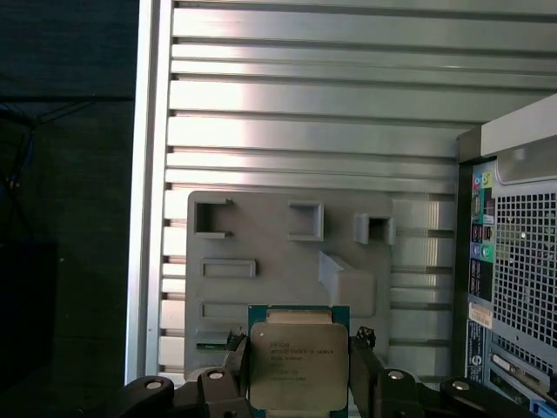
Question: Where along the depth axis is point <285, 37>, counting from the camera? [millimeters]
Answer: about 372mm

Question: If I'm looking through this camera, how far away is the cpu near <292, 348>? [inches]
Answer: about 5.9in

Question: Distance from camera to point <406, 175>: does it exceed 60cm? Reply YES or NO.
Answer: NO

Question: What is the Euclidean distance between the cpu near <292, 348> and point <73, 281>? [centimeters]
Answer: about 129.3cm

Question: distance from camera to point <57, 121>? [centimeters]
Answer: about 121.4cm

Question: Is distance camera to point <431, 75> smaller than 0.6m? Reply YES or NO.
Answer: YES

